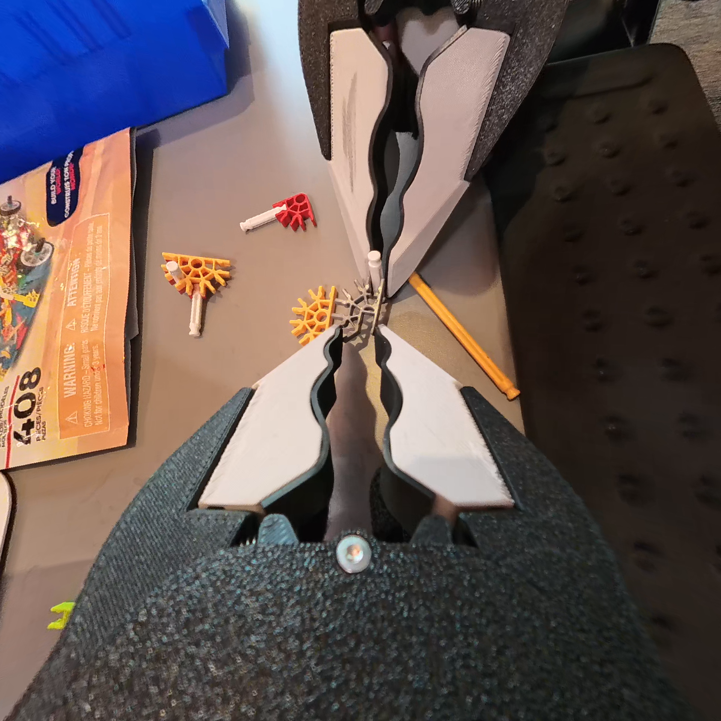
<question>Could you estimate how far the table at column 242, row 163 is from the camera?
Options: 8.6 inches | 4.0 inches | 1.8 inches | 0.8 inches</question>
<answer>8.6 inches</answer>
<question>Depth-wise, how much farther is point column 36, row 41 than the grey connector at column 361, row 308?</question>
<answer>1.0 inches</answer>
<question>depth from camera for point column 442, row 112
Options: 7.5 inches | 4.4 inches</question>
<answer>4.4 inches</answer>
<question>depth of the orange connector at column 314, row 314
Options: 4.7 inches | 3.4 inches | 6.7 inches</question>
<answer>6.7 inches</answer>
